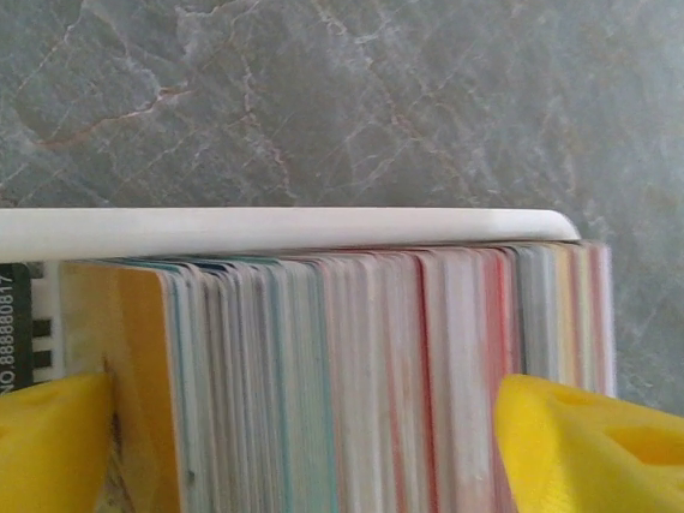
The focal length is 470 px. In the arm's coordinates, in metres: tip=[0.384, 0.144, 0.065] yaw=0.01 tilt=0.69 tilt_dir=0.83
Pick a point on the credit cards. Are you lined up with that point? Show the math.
Credit cards: at (336, 357)
Going straight down, the gripper lands at: (306, 397)
Error right in the image ~ 0.002 m
Error up in the image ~ 0.009 m
Image right, in the arm's axes = (cos(yaw), sin(yaw)) = (cos(0.01), sin(0.01)) = (1.000, 0.010)
Image up, in the arm's axes = (-sin(yaw), cos(yaw)) = (-0.010, 1.000)
Move = error right * image right + error up * image up = 0.002 * (1.000, 0.010) + 0.009 * (-0.010, 1.000) = (0.002, 0.009) m
New position = tip + move = (0.384, 0.144) + (0.002, 0.009) = (0.386, 0.153) m
Distance to move = sqrt(0.002**2 + 0.009**2) = 0.009 m
Lined up (within 0.02 m)? 0.009 < 0.02, so yes
